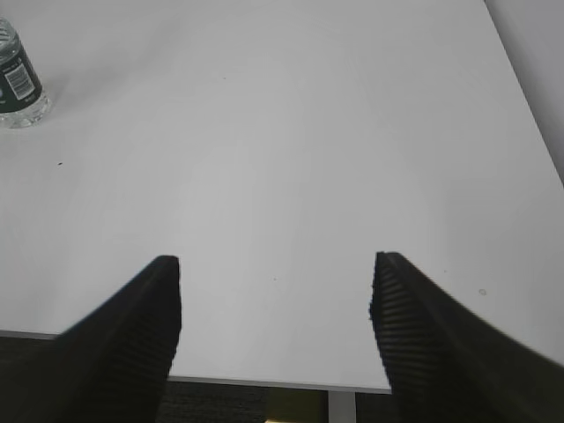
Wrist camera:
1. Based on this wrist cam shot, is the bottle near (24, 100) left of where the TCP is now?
yes
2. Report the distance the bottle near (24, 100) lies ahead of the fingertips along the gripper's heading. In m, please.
0.336 m
